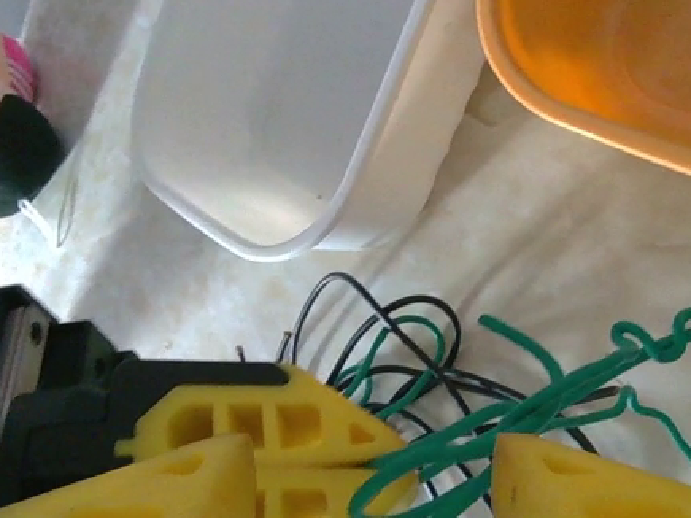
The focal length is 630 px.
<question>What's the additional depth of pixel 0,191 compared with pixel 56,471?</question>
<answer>0.339 m</answer>
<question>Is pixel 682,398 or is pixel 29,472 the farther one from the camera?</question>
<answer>pixel 682,398</answer>
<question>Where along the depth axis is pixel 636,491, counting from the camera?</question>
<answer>0.072 m</answer>
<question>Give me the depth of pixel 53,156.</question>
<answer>0.499 m</answer>
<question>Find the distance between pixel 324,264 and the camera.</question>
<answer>0.308 m</answer>
